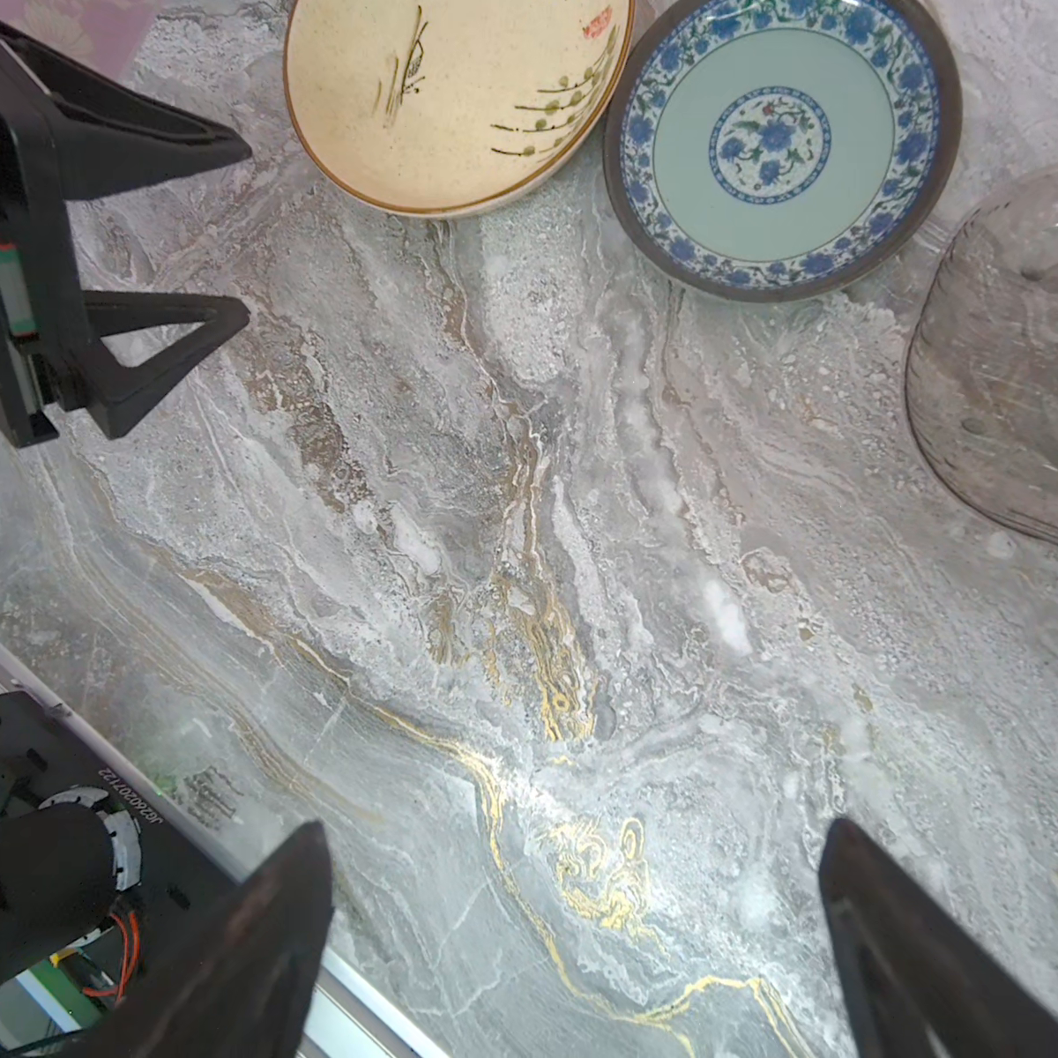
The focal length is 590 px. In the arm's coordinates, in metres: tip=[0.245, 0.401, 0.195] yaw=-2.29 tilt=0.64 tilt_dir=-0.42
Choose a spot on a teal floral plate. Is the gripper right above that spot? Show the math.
Teal floral plate: pixel (786, 108)
Going straight down, the gripper lands at: (650, 693)
Error right in the image ≈ 0.071 m
Error up in the image ≈ 0.252 m
Image right, in the arm's axes = (cos(yaw), sin(yaw)) = (cos(-2.29), sin(-2.29)) = (-0.659, -0.752)
Image up, in the arm's axes = (-sin(yaw), cos(yaw)) = (0.752, -0.659)
Move = error right × image right + error up × image up = 0.071 × (-0.659, -0.752) + 0.252 × (0.752, -0.659) = (0.143, -0.219) m
Target = tip + move = (0.245, 0.401) + (0.143, -0.219) = (0.388, 0.182) m
Length of the move = √(0.143² + (-0.219)²) = 0.262 m
Lined up (within 0.02 m)? 0.262 ≥ 0.02, so no
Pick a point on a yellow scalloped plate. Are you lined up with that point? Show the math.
Yellow scalloped plate: pixel (445, 97)
Going straight down, the gripper lands at: (650, 693)
Error right in the image ≈ -0.097 m
Error up in the image ≈ 0.283 m
Image right, in the arm's axes = (cos(yaw), sin(yaw)) = (cos(-2.29), sin(-2.29)) = (-0.659, -0.752)
Image up, in the arm's axes = (-sin(yaw), cos(yaw)) = (0.752, -0.659)
Move = error right × image right + error up × image up = -0.097 × (-0.659, -0.752) + 0.283 × (0.752, -0.659) = (0.277, -0.114) m
Target = tip + move = (0.245, 0.401) + (0.277, -0.114) = (0.522, 0.287) m
Length of the move = √(0.277² + (-0.114)²) = 0.300 m
Lined up (within 0.02 m)? 0.300 ≥ 0.02, so no
